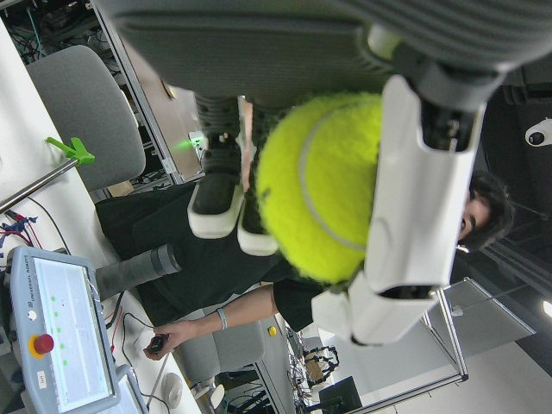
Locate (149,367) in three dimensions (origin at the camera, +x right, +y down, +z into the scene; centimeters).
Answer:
(-34.6, 44.1, 108.0)

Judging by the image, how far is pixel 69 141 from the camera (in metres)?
1.136

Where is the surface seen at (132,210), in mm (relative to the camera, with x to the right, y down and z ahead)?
(-406, 16, 1116)

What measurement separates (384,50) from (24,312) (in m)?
0.737

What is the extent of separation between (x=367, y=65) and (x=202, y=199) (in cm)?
11.1

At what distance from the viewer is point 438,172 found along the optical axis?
8.0cm

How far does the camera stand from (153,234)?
1.090m

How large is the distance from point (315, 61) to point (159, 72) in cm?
3.8

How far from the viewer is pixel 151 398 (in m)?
1.038

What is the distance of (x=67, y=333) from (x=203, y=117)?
71.2 centimetres

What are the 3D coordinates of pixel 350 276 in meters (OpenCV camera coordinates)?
(0.021, 0.020, 0.115)

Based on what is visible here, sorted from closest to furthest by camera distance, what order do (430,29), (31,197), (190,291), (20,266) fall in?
(430,29) → (20,266) → (31,197) → (190,291)

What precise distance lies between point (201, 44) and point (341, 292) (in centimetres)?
7.7

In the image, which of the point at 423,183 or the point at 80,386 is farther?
the point at 80,386

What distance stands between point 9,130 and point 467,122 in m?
1.012

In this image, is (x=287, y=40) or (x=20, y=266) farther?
(x=20, y=266)

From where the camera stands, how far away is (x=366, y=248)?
0.108 metres

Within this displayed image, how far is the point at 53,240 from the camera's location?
88.8 centimetres

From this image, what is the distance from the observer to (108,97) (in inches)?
45.52

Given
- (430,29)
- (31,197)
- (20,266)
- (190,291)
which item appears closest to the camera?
(430,29)

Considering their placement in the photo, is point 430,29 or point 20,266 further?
point 20,266

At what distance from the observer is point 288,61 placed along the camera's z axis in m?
0.091

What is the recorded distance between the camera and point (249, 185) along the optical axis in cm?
19.4
